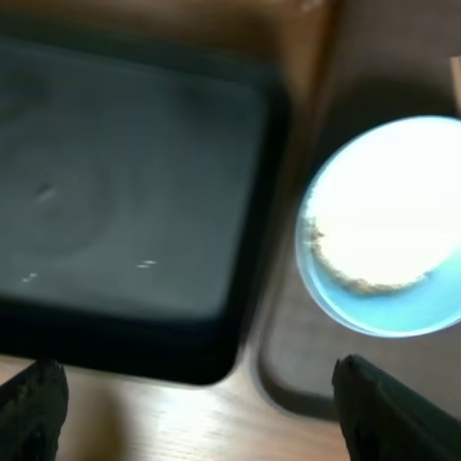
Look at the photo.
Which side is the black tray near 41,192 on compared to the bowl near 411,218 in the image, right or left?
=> left
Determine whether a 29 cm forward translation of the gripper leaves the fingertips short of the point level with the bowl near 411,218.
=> no
